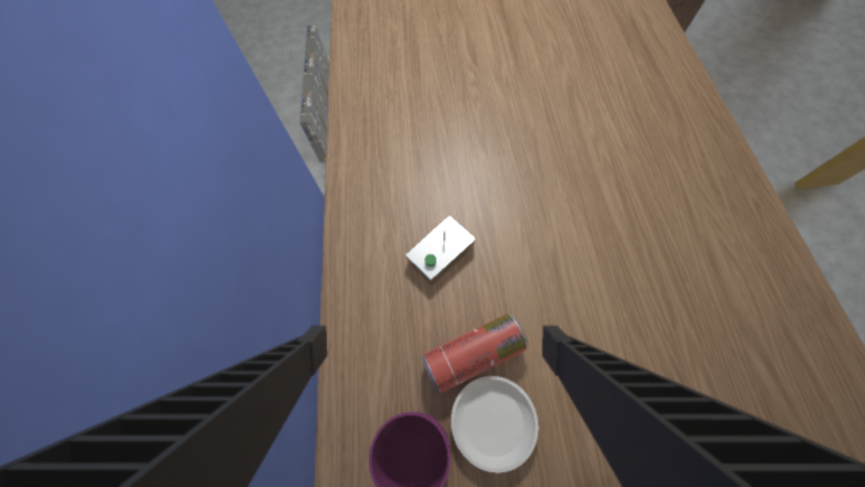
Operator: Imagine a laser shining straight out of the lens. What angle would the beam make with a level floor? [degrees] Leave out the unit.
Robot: 65
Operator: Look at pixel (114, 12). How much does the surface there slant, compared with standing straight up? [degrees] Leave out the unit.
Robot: 0
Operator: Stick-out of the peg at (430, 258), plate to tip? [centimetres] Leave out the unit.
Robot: 0.9
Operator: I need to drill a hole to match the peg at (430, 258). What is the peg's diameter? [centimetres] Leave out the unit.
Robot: 1.7
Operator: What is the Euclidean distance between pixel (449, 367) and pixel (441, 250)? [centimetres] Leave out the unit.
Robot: 16.9
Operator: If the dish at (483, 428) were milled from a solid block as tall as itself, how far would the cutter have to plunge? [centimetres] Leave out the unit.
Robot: 1.6
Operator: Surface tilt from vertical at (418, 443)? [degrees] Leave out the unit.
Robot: 90
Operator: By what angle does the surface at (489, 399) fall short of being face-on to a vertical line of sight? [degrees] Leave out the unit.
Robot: 0
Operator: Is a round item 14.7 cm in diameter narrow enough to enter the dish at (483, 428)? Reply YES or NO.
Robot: NO
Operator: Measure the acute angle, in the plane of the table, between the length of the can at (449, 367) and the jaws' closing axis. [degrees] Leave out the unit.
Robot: 25
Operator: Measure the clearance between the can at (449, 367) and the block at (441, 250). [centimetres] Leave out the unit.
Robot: 8.9
